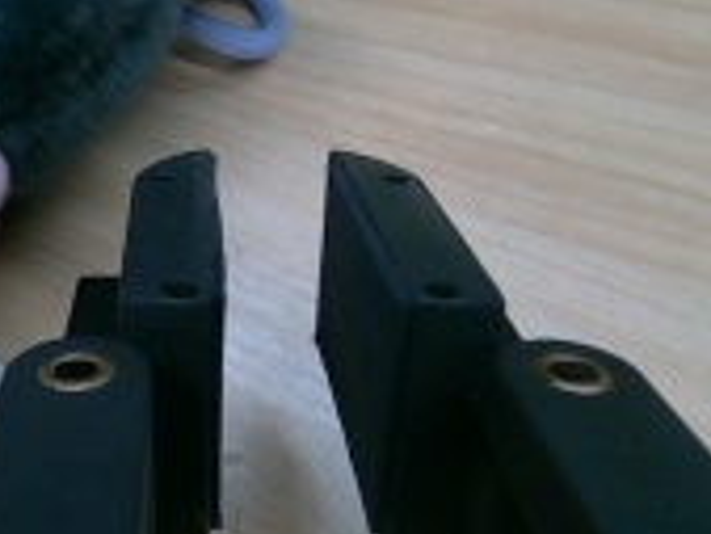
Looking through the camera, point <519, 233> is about 0.15 m away.
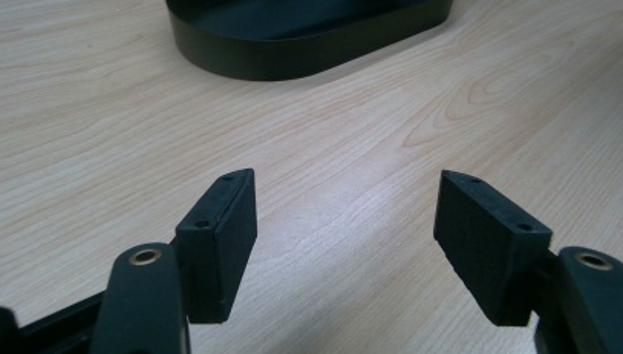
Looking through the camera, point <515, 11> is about 0.36 m away.
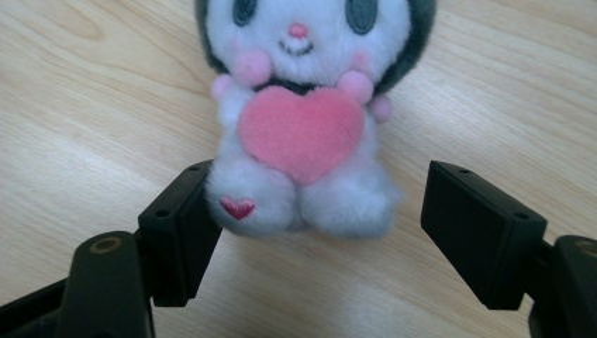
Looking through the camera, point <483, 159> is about 0.13 m away.
